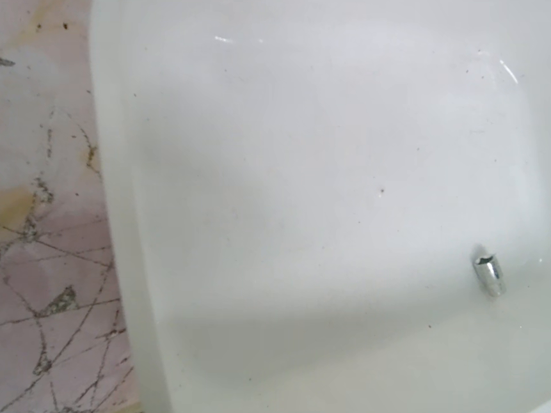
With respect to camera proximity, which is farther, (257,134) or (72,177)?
(257,134)

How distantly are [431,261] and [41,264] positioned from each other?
0.164 meters

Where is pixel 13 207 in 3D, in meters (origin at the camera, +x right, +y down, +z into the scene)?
(-0.086, 0.000, 0.148)

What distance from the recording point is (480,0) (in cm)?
19.0

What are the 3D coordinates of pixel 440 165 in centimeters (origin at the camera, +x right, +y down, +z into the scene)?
(8.3, -1.9, 21.1)

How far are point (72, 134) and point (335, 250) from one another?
0.110m

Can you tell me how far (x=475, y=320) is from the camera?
0.206 meters

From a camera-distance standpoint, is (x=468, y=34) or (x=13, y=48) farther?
(x=468, y=34)

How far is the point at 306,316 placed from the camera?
17.8cm

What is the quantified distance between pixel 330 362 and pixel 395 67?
129 mm

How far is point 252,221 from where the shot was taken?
0.566ft

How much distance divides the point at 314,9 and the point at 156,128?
3.05 inches

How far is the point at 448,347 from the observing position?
19.4 cm

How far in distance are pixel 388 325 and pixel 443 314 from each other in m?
0.032

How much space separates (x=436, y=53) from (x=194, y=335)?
16.7cm

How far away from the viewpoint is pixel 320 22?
0.592 feet

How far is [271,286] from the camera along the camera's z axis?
17.3 centimetres

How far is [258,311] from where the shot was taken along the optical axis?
0.171m

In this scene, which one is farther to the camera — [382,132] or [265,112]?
[382,132]

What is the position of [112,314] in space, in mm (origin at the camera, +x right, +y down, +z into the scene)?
(-58, 36, 156)

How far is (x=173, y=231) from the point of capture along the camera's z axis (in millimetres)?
162
